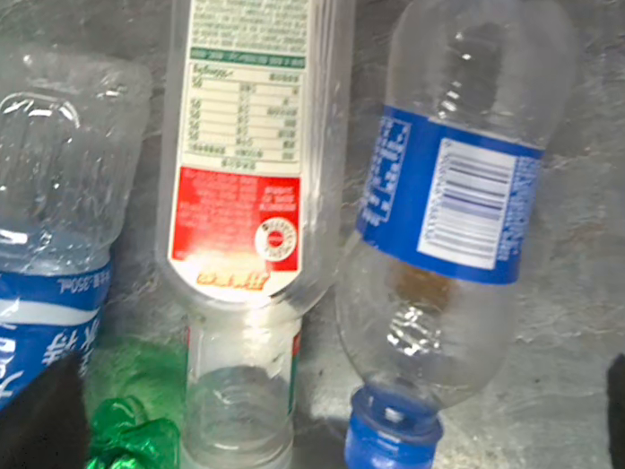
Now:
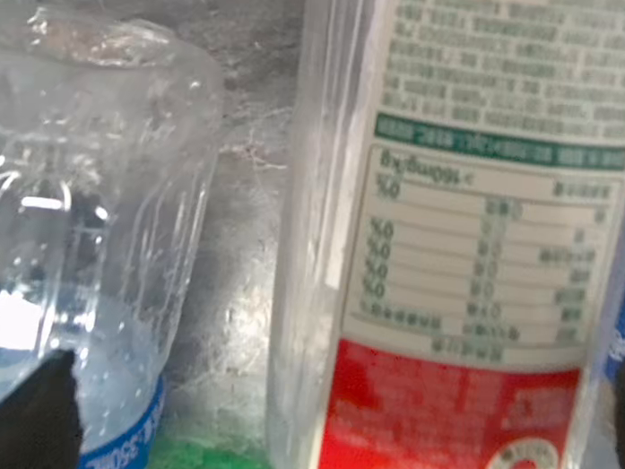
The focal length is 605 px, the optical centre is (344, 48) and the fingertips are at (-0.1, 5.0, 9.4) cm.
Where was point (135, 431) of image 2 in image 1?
[90, 275]
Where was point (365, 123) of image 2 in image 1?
[186, 53]
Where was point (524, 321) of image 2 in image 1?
[264, 147]
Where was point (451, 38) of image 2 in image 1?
[218, 9]
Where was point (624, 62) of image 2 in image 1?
[294, 16]
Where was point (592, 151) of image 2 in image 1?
[286, 58]
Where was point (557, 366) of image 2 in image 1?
[286, 174]
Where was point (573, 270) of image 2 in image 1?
[285, 120]
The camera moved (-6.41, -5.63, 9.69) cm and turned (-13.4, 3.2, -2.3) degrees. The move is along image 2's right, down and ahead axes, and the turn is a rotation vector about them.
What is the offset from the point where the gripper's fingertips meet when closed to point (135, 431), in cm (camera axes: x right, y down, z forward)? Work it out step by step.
Match in image 1: (90, 275)
Lens distortion: small
With the camera's turn undone = (90, 275) rotated by (13.4, -3.2, 2.3) degrees = (59, 117)
Parallax in y = 117 − 431 = -314 px
Pixels from centre = 117 − 48 = 69 px
Depth = (focal length × move down − pixels from centre × move ahead) / parallax = (605 × (-5.63) − 69 × 9.69) / (-314) = (-3406.15 − 668.61) / (-314) = -4074.76 / (-314) = 13.0 cm
Right of the camera ≈ -4.5 cm
Down from the camera ≈ 7.7 cm
From the fingertips = (right, down, depth) − fingertips = (-4.5, 7.7, 13.0) − (-0.1, 5.0, 9.4) = (-4.4, 2.7, 3.6) cm
Between the fingers? no
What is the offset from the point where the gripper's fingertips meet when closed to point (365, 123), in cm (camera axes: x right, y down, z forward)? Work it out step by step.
Match in image 1: (186, 53)
Lens distortion: small
With the camera's turn undone = (186, 53) rotated by (13.4, -3.2, 2.3) degrees = (147, -99)
Parallax in y = -99 − 123 = -222 px
Pixels from centre = -99 − 48 = -147 px
Depth = (focal length × move down − pixels from centre × move ahead) / parallax = (605 × (-5.63) − (-147) × 9.69) / (-222) = (-3406.15 − (-1424.43)) / (-222) = -1981.72 / (-222) = 8.9 cm
Right of the camera = (x − centre x) × depth / focal length = (365 − 344) × 8.9 / 605 = 0.3 cm
Down from the camera = (y − centre y) × depth / focal length = (123 − 48) × 8.9 / 605 = 1.1 cm
From the fingertips = (right, down, depth) − fingertips = (0.3, 1.1, 8.9) − (-0.1, 5.0, 9.4) = (0.4, -3.9, -0.5) cm
Between the fingers? no
